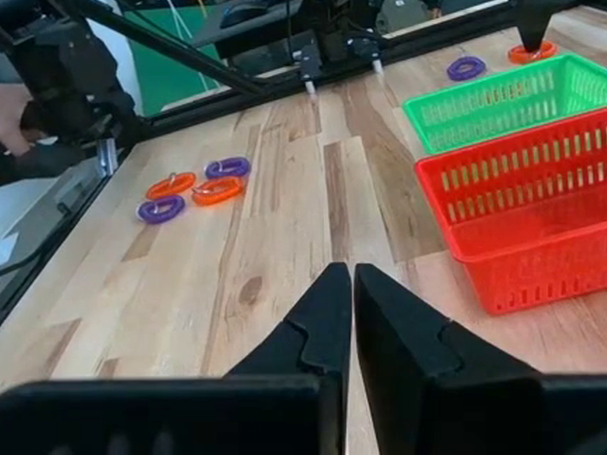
Along the image's vertical axis, the orange keychain at column 218, row 189 is displaced from the green basket at column 564, row 86 in this direction: down.
versus the red basket at column 595, row 202, the orange keychain at column 218, row 189 in camera depth: farther
Left/right direction to push the purple spring keychain at column 157, row 210 to the green basket at column 564, row 86: right.
Which way the purple spring keychain at column 157, row 210 moves to reach the red basket at column 595, row 202, left or right in the image: right.
